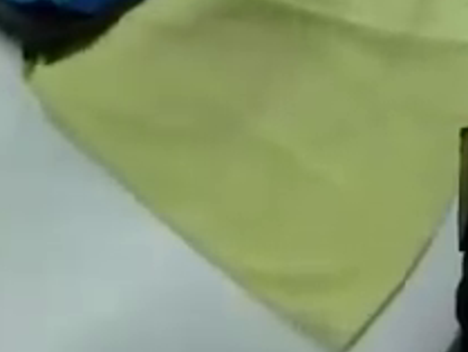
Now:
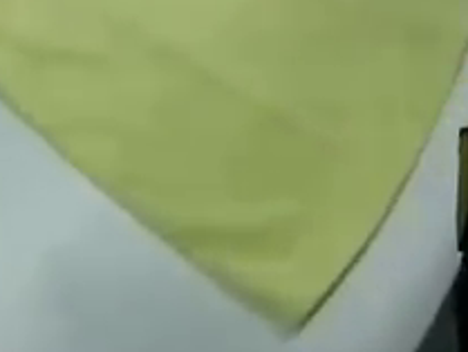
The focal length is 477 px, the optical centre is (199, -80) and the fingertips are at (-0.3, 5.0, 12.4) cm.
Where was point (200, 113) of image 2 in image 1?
[267, 179]
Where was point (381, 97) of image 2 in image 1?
[413, 170]
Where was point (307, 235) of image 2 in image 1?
[350, 277]
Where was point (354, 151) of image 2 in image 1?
[390, 212]
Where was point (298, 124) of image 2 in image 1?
[345, 188]
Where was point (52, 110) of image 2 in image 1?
[142, 175]
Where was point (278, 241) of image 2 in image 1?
[327, 281]
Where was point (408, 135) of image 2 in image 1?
[434, 201]
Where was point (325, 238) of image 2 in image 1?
[365, 280]
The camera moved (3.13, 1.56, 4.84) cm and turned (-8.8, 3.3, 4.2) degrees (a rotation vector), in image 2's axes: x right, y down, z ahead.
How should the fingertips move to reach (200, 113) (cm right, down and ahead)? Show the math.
Match in image 1: (267, 179)
Lens distortion: too large to triangulate
Depth by eye ~ 19.4 cm
Right of the camera ~ 0.0 cm
Down from the camera ~ 8.3 cm
From the fingertips = (right, down, depth) - fingertips = (0.0, 8.3, 19.4) - (-0.3, 5.0, 12.4) = (0.3, 3.3, 7.0) cm
Between the fingers? no
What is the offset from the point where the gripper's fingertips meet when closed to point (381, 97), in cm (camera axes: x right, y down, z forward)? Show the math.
Match in image 1: (413, 170)
Lens distortion: too large to triangulate
Depth by eye ~ 19.7 cm
Right of the camera ~ 8.4 cm
Down from the camera ~ 8.1 cm
From the fingertips = (right, down, depth) - fingertips = (8.4, 8.1, 19.7) - (-0.3, 5.0, 12.4) = (8.7, 3.1, 7.3) cm
Between the fingers? no
